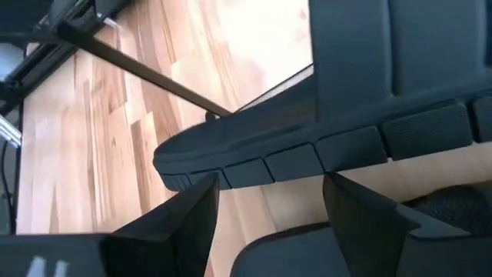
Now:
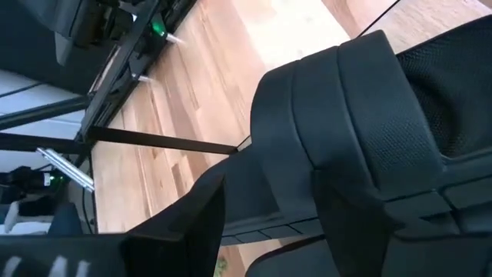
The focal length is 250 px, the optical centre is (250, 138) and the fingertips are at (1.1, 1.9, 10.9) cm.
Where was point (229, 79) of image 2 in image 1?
[217, 33]
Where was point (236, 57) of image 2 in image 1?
[228, 11]
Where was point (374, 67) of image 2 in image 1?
out of view
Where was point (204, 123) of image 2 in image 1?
[180, 80]
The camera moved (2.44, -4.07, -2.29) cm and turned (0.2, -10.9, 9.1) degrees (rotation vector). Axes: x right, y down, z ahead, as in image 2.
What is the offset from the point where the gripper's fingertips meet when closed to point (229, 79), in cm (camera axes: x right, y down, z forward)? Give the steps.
Same point in image 1: (217, 33)
Lens distortion: small
With the camera's turn undone = (217, 33) rotated by (-0.2, 10.9, -9.1) degrees = (249, 38)
Shift in y = 38 - 79 = -41 px
Pixels from centre = 38 - 138 = -100 px
Depth = (focal length * move down - pixels from centre * move ahead) / shift = (250 * (-4.07) - (-100) * (-2.29)) / (-41) = (-1017.5 - 229) / (-41) = -1246.5 / (-41) = 30.4 cm
Right of the camera = (x - centre x) * depth / focal length = (229 - 250) * 30.4 / 250 = -2.6 cm
Down from the camera = (y - centre y) * depth / focal length = (79 - 138) * 30.4 / 250 = -7.2 cm
From the fingertips = (right, down, depth) - fingertips = (-2.6, -7.2, 30.4) - (1.1, 1.9, 10.9) = (-3.7, -9.1, 19.5) cm
Would closing now pinch that exact spot? no
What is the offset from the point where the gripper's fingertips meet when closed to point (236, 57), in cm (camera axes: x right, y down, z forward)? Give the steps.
Same point in image 1: (228, 11)
Lens distortion: small
With the camera's turn undone = (228, 11) rotated by (-0.2, 10.9, -9.1) degrees = (256, 14)
Shift in y = 14 - 57 = -43 px
Pixels from centre = 14 - 138 = -124 px
Depth = (focal length * move down - pixels from centre * move ahead) / shift = (250 * (-4.07) - (-124) * (-2.29)) / (-43) = (-1017.5 - 283.96) / (-43) = -1301.46 / (-43) = 30.3 cm
Right of the camera = (x - centre x) * depth / focal length = (236 - 250) * 30.3 / 250 = -1.7 cm
Down from the camera = (y - centre y) * depth / focal length = (57 - 138) * 30.3 / 250 = -9.8 cm
From the fingertips = (right, down, depth) - fingertips = (-1.7, -9.8, 30.3) - (1.1, 1.9, 10.9) = (-2.8, -11.7, 19.4) cm
Would closing now pinch that exact spot? no
